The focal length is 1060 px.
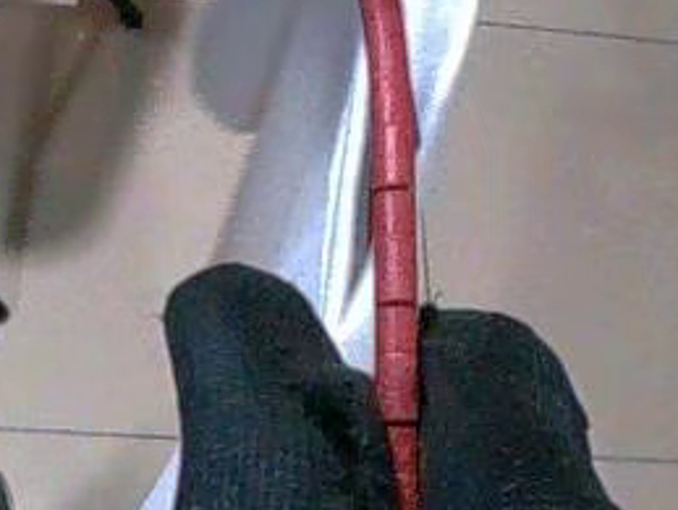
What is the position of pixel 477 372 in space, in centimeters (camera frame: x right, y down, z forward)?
(1.0, 0.9, 8.0)

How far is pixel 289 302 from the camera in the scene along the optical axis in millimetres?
88

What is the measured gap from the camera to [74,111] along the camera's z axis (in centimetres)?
116.0

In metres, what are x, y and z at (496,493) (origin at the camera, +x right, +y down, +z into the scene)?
(0.010, 0.015, 0.067)

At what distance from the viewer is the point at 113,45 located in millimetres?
1218

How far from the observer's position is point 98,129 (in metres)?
1.15

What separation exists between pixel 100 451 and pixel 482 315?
883 millimetres

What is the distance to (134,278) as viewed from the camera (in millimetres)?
1040

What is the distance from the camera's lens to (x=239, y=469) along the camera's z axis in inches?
2.64

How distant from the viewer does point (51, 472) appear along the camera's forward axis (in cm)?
92.2

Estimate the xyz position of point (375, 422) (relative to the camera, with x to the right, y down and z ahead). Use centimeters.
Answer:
(0.3, 1.2, 7.5)

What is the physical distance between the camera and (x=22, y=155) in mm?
1119

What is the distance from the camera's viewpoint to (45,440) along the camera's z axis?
93.7cm
